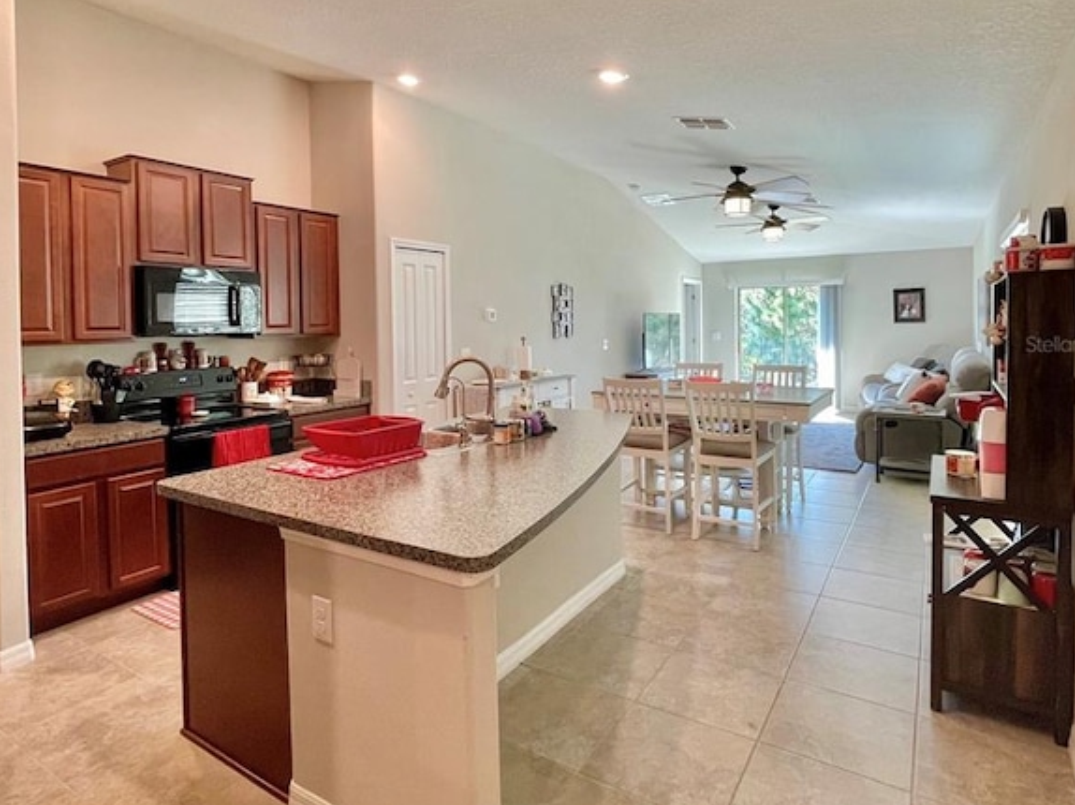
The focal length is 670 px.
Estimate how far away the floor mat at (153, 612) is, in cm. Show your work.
Opposite edges: (131, 608), (179, 608)
Actual size ≈ 24.5 cm
Apparent size = 179 - 131 = 48 px
Distance from the camera = focal length * actual size / apparent size = 670 * 24.5 / 48 = 342.0 cm
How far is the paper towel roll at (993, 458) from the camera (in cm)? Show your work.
Opposite edges: (991, 405), (993, 499)
Actual size ≈ 33.6 cm
Apparent size = sqrt((993 - 991)^2 + (499 - 405)^2) = 94 px
Distance from the camera = focal length * actual size / apparent size = 670 * 33.6 / 94 = 239.5 cm
